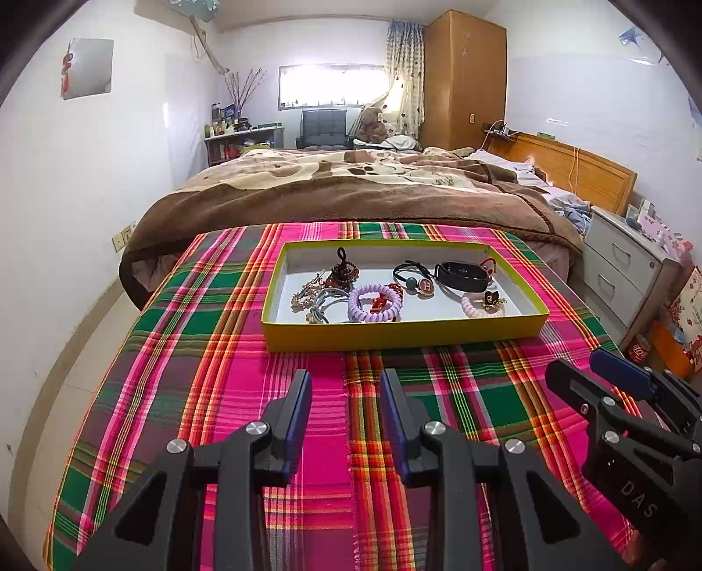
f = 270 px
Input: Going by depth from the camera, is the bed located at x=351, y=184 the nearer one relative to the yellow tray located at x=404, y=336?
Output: No.
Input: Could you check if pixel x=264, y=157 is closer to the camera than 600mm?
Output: No.
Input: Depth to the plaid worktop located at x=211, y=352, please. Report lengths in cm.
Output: Somewhere near 22cm.
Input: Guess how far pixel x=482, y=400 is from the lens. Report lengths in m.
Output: I'd estimate 0.19m.
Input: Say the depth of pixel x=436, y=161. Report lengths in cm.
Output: Estimated at 126cm.
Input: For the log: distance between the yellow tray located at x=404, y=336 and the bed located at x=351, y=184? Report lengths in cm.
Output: Best guess: 78cm.
